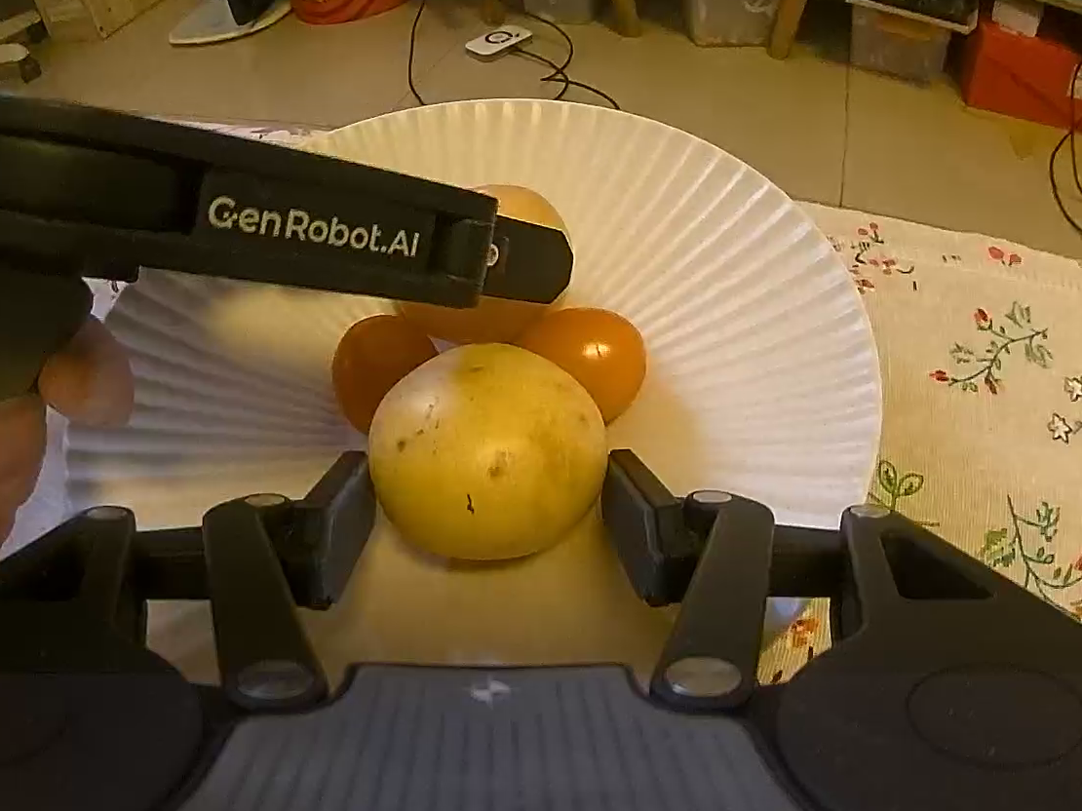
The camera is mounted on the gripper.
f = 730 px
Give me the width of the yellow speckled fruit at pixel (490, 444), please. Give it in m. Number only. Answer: 0.042
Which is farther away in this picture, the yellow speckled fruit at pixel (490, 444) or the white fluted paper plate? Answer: white fluted paper plate
